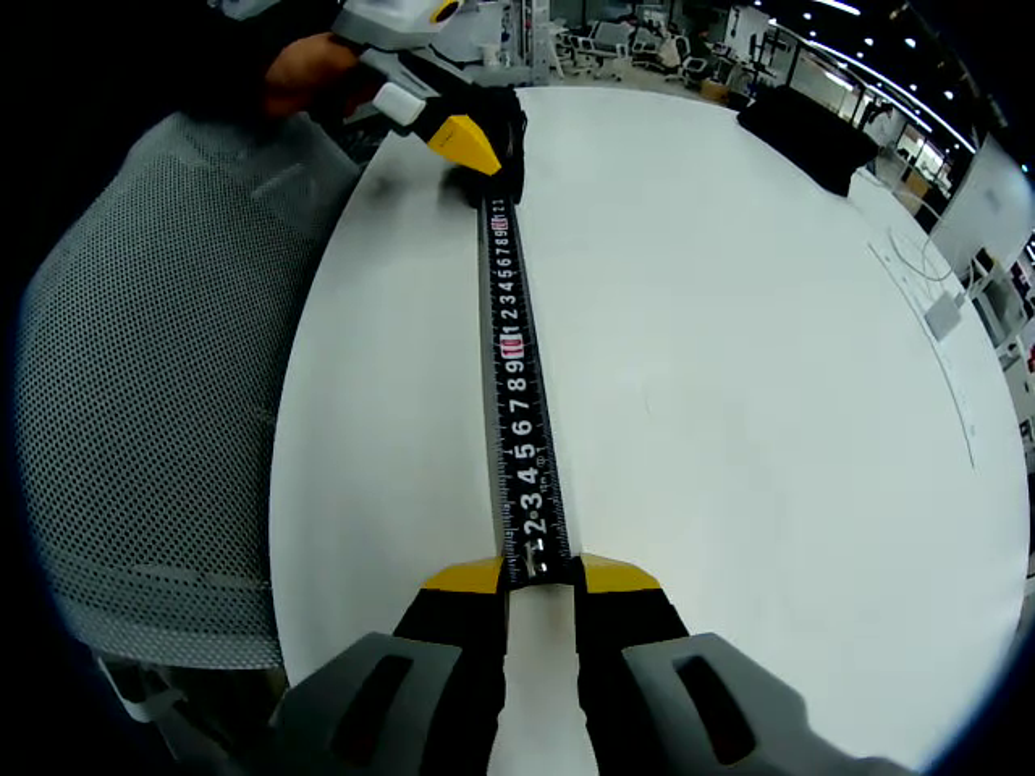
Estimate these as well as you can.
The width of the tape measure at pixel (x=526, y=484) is 25 mm.
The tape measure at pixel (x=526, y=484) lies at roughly 129 mm from the camera.
